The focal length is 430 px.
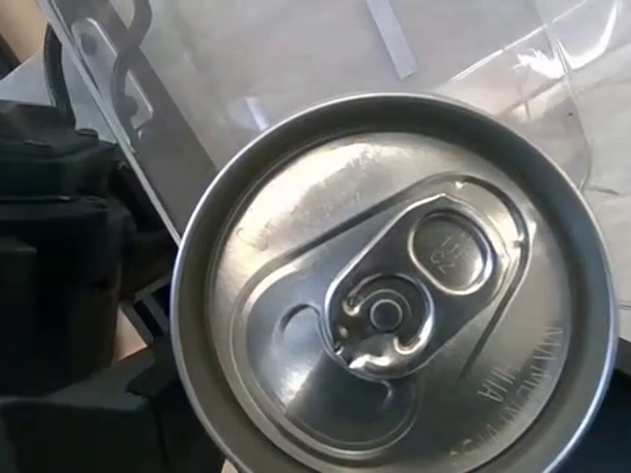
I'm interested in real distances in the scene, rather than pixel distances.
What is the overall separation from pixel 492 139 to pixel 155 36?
192 mm

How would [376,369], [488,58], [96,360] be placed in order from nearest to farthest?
[376,369] → [96,360] → [488,58]

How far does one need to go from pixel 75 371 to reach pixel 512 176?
0.098 meters

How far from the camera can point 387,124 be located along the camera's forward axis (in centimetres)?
7.9

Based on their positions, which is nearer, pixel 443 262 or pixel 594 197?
pixel 443 262

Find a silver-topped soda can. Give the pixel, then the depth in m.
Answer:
(391, 289), 0.069 m

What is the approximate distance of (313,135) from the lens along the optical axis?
0.261 ft

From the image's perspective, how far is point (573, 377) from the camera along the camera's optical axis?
65 mm

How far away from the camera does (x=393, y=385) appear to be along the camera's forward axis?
67 mm

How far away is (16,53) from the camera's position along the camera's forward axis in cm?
20.6

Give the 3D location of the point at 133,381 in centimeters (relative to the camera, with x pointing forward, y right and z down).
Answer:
(6.4, -2.6, 2.1)

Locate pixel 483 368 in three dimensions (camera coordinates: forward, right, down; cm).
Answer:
(6.7, 2.7, 2.2)

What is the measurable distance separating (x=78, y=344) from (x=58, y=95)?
13.0cm

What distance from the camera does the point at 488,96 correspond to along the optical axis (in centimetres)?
19.2

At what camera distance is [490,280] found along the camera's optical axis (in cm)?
6.9

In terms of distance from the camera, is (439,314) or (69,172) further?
(69,172)

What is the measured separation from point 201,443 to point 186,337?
0.020 metres

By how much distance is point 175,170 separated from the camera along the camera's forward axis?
20.5 cm
